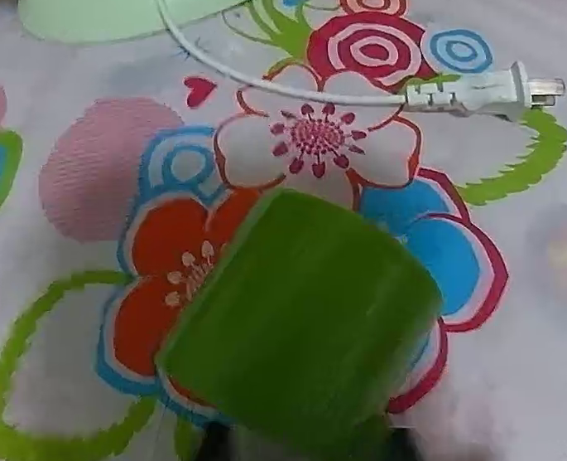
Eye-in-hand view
Query: Find a green cup. Give the pixel, then the depth in cm. Not visible? Then just say "N/A".
Result: (303, 321), 9.9 centimeters
Query: Depth of the surface at (476, 296) from the viewer (cm)?
Result: 14.0 centimeters
